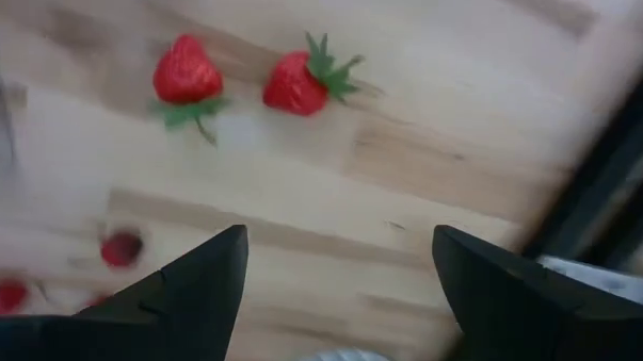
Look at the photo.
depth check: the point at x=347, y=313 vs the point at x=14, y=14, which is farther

the point at x=347, y=313

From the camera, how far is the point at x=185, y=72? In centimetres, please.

15.7 cm

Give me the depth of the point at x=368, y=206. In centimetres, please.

22.8 cm

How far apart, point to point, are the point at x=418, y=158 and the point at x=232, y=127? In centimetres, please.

11.3 cm

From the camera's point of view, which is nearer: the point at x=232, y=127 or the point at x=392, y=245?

the point at x=232, y=127

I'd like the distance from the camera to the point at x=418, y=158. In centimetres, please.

21.7 cm

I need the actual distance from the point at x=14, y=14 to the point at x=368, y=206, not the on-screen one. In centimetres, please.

20.9 cm

